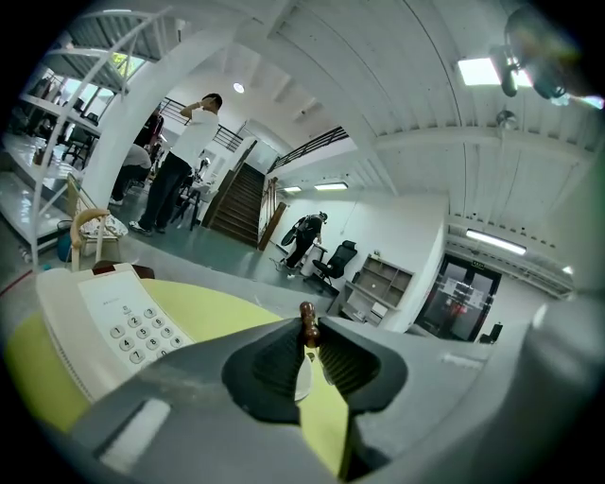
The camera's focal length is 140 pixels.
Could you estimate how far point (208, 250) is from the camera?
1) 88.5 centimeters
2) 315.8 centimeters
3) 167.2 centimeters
3
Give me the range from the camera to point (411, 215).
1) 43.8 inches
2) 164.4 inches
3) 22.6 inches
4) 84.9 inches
4
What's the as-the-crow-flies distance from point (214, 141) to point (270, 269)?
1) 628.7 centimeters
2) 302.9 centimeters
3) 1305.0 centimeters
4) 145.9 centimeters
1
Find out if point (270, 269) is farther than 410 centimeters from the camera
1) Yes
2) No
2
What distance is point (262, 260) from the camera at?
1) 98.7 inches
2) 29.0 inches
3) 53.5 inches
1
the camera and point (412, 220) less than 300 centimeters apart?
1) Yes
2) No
1
